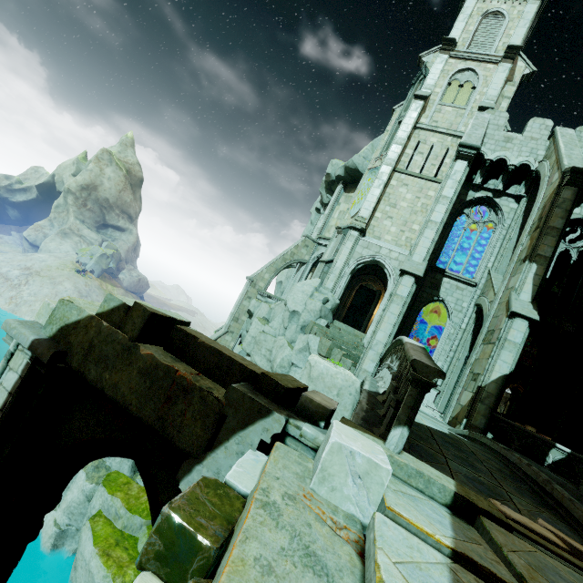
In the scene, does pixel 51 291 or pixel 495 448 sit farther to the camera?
pixel 51 291

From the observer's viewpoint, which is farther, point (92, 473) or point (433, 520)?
point (92, 473)

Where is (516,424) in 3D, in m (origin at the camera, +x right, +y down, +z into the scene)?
(7.94, 4.69, 10.31)

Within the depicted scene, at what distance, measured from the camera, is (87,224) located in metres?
52.5

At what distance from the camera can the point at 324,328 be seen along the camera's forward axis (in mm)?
16969

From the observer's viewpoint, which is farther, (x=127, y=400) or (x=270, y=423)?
(x=127, y=400)

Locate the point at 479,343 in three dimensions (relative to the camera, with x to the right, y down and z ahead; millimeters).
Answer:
(8278, 2305, 12828)

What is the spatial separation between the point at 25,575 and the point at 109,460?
4.65m

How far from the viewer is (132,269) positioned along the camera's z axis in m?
55.9

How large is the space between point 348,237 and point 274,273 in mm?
8787

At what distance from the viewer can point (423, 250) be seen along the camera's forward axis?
500 inches

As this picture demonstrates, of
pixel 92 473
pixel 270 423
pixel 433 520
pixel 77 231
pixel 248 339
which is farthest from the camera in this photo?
pixel 77 231

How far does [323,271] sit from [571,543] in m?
16.7

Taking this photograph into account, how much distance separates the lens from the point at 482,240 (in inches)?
900

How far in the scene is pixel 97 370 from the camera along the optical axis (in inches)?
149

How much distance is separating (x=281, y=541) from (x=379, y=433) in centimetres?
248

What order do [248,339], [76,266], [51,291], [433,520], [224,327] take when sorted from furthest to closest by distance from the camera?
1. [76,266]
2. [51,291]
3. [224,327]
4. [248,339]
5. [433,520]

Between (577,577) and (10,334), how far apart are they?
655 centimetres

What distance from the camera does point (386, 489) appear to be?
2.32 metres

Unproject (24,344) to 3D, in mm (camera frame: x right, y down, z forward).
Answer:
(-3590, 716, 3914)

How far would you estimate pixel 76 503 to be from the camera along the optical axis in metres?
13.5

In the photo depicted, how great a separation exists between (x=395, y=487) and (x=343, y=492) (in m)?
0.53

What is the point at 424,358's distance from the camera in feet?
12.3
